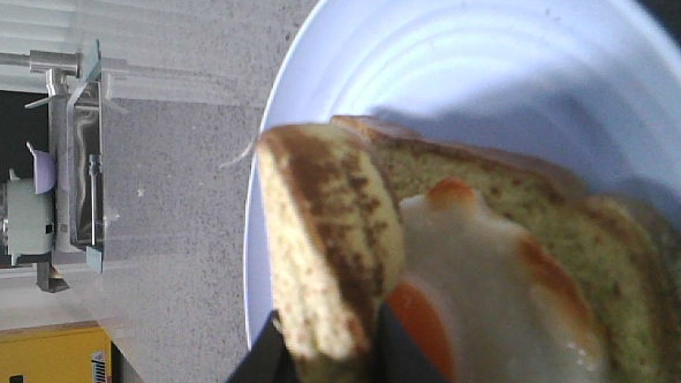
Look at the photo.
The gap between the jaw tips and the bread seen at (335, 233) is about 0.034 m.
